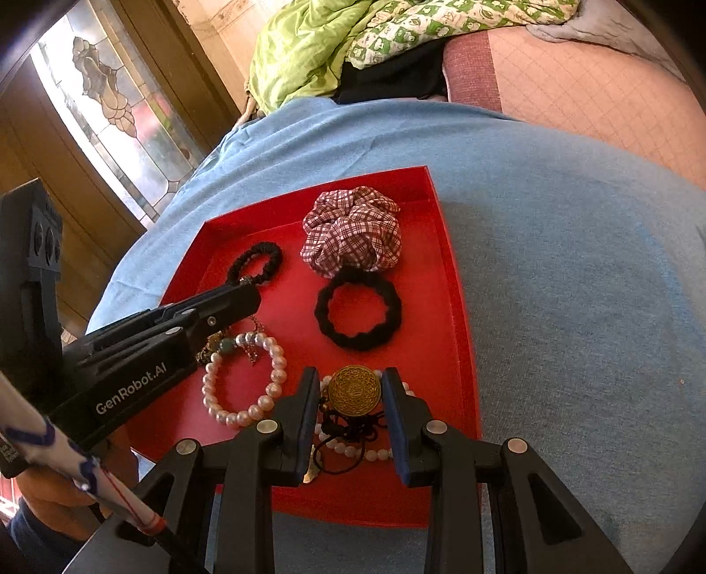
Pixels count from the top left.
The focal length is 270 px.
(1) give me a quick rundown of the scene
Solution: A red tray sits on a blue cloth and holds hair ties, a plaid scrunchie, pearl-like bead bracelets and a round gold-coloured piece with black cord. One gripper reaches in from the bottom and another device comes in from the left. Behind are piled fabrics, a quilted cover and a stained-glass panel.
(2) Distance from camera: which is greater, the round gold medallion at [354, 390] or the point at [301, 424]?
Solution: the round gold medallion at [354, 390]
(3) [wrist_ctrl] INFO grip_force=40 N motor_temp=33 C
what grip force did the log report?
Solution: 40 N
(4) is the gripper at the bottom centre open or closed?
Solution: Open, with a gap between the jaws
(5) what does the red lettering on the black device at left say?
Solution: The lettering is white; it says GenRobot.AI
